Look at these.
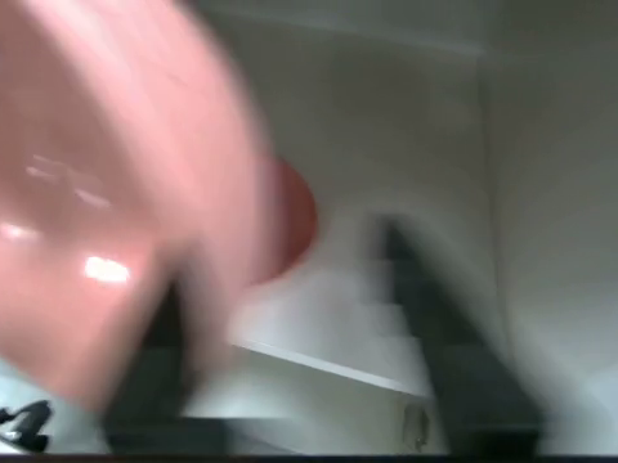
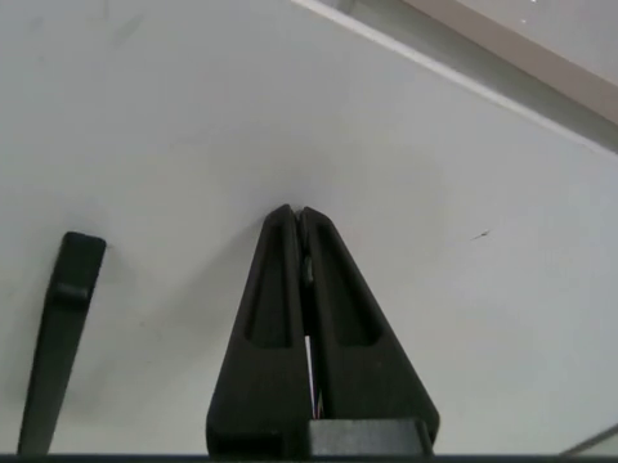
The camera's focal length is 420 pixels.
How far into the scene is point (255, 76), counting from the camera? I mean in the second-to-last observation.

48.7 centimeters

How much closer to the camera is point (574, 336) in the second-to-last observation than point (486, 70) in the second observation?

10.0 centimeters

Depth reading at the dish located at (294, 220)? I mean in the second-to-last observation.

34.5 centimeters

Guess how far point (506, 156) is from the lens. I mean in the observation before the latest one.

41.1 centimeters

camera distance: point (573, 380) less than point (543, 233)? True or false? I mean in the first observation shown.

true

